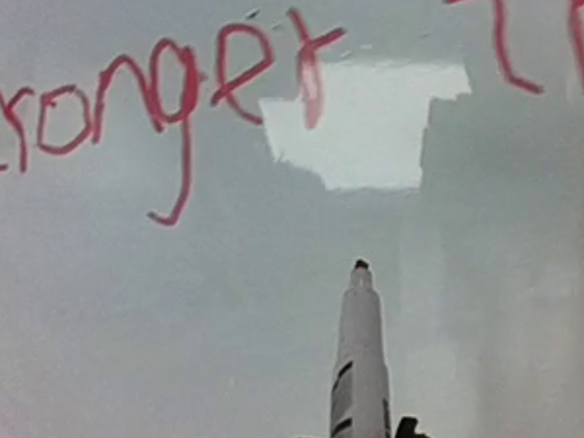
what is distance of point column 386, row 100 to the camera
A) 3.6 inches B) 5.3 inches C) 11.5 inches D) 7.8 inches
D
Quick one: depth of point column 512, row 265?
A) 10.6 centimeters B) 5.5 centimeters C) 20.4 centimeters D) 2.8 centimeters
C
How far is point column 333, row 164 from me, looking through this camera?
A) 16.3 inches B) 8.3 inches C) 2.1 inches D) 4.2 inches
B
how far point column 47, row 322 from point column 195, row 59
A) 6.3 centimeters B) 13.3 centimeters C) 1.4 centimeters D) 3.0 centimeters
B
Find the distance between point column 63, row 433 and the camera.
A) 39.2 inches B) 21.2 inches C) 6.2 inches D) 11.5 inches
D
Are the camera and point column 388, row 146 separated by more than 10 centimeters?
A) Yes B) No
A
